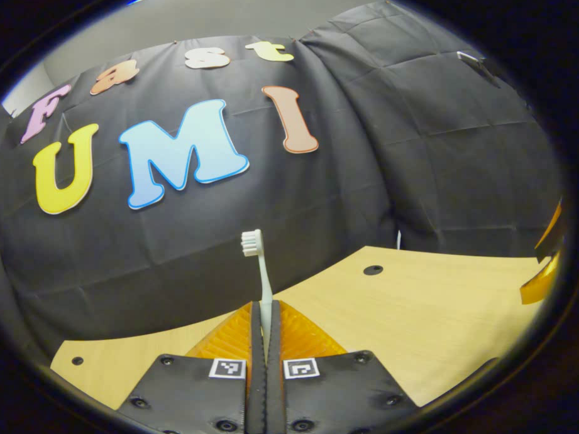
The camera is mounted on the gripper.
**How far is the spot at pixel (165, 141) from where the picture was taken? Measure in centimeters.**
Its depth is about 50.1 cm.

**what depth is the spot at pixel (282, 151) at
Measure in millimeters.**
602 mm, roughly.

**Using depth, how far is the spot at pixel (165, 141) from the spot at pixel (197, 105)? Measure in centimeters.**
They're about 17.3 cm apart.

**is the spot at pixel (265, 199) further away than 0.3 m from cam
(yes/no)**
yes

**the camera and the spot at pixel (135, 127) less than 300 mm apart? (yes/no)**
no

